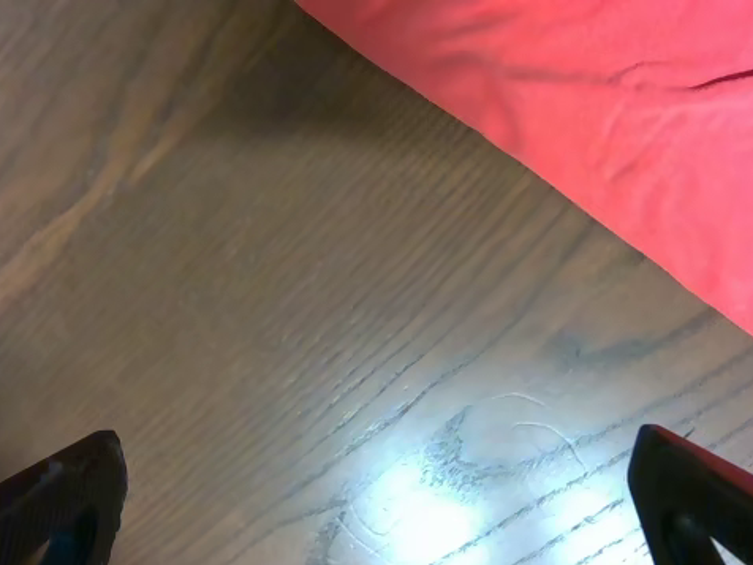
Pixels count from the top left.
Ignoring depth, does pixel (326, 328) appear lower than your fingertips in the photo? No.
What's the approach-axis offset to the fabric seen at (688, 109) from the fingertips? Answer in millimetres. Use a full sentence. The forward offset of the fabric seen at (688, 109) from the gripper's fingertips along the gripper's pointing direction is 151 millimetres.
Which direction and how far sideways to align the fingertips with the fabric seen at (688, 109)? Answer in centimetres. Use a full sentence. The arm's lateral step to align the jaws with the fabric seen at (688, 109) is 13.0 centimetres to the right.
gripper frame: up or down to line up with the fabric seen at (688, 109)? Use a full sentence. In the tool frame, pointing straight at the fabric seen at (688, 109) requires the gripper to move up.
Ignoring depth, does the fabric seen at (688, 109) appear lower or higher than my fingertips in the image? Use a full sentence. The fabric seen at (688, 109) is higher in the image.
